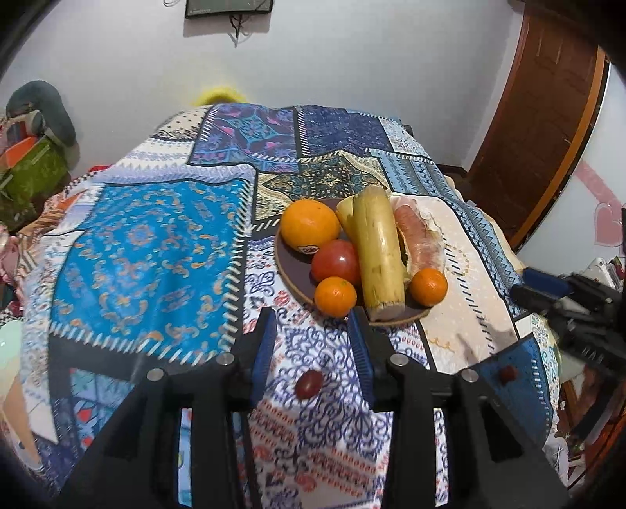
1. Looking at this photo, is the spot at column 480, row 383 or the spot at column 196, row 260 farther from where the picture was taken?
the spot at column 196, row 260
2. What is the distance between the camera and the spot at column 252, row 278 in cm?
about 22 cm
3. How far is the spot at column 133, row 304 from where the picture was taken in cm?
about 17 cm
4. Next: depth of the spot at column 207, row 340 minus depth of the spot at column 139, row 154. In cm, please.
about -13 cm
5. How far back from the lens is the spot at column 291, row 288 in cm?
about 23 cm
